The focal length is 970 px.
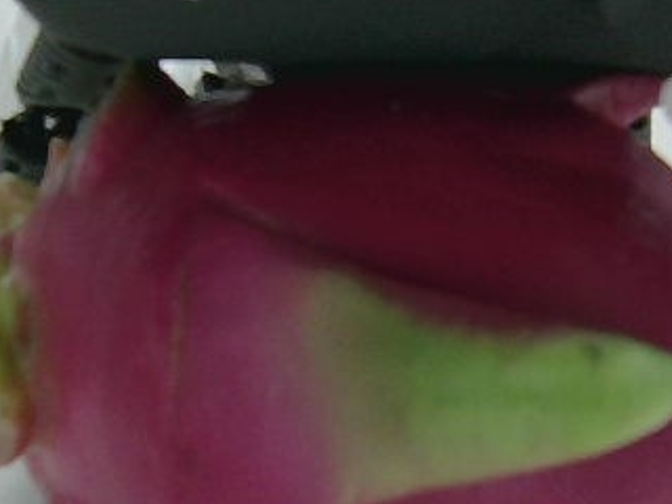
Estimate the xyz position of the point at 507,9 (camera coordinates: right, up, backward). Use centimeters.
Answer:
(1.5, 2.1, -8.8)

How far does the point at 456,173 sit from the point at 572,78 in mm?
15

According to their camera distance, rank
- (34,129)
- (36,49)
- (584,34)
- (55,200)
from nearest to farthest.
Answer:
(584,34) < (55,200) < (36,49) < (34,129)

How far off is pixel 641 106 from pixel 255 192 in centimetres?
4.1

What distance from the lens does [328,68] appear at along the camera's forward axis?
0.101 m

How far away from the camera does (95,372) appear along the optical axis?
10.5 cm

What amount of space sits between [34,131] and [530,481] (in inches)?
4.33

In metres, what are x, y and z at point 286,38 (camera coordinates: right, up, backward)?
(-0.005, 0.021, -0.096)

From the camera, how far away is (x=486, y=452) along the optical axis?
9.2cm

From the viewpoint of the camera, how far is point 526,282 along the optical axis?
9.4 cm

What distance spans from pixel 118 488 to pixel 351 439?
0.095ft

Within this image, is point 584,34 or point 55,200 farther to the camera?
point 55,200

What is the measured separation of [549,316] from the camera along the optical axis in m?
0.093

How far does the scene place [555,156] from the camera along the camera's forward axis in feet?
0.330

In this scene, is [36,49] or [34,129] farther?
[34,129]

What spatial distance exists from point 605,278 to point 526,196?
0.011m

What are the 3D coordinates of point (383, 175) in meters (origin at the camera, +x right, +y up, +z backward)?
(0.005, 0.007, -0.097)

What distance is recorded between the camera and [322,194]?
96 millimetres

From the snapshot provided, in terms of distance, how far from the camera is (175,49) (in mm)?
99

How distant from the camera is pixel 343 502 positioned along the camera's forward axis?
9.4 cm

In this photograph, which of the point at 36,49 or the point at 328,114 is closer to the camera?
the point at 328,114

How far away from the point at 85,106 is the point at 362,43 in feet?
0.206

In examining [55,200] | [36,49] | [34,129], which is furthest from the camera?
[34,129]
